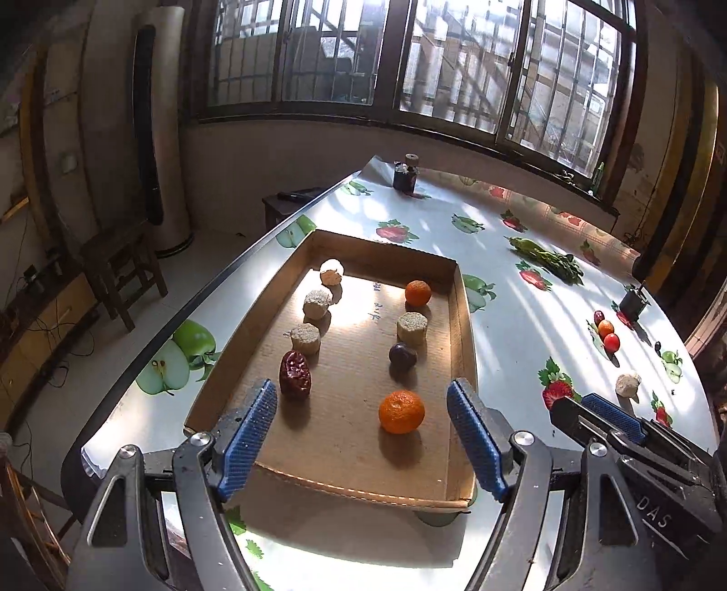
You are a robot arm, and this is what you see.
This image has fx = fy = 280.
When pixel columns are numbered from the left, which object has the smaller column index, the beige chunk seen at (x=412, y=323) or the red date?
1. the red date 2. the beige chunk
1
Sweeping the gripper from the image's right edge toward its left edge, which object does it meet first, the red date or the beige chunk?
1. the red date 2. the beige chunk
2
